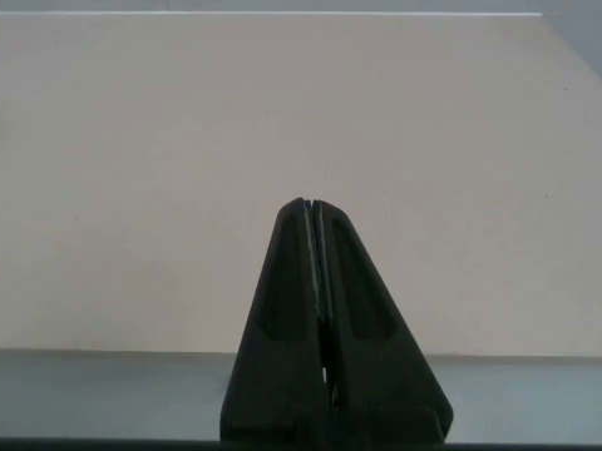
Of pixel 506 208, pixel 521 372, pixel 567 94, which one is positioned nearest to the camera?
pixel 521 372

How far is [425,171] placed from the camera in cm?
43.5

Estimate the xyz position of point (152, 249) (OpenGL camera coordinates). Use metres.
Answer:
(-0.132, -0.022, -0.357)

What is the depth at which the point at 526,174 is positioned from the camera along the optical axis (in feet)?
1.412

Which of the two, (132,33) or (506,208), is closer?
(506,208)

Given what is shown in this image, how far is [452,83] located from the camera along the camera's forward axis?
551 mm

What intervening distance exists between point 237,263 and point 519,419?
27.3 centimetres

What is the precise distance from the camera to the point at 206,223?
0.379m

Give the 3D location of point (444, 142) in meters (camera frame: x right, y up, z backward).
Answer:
(0.160, 0.093, -0.468)

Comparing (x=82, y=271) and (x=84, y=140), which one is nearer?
(x=82, y=271)

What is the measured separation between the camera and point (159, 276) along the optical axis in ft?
1.119

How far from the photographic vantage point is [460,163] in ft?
1.454

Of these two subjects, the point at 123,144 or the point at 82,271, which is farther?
the point at 123,144

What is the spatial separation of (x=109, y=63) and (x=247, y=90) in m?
0.206

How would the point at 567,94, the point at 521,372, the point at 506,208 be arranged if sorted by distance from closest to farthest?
the point at 521,372, the point at 506,208, the point at 567,94

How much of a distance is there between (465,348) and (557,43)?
21.30 inches

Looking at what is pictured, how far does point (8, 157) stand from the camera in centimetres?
42.4

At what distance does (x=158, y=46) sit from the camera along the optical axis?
59.0 centimetres

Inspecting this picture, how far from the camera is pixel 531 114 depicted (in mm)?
501

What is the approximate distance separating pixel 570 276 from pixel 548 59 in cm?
38.2

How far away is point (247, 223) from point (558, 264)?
10.66 inches

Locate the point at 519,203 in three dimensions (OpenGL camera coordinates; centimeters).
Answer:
(20.9, 2.1, -40.3)

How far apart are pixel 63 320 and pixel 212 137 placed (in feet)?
0.803
